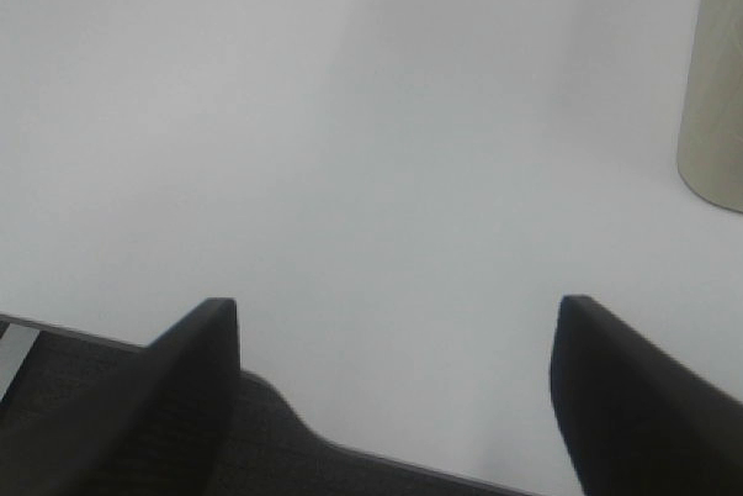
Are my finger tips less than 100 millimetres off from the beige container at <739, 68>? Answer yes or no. No
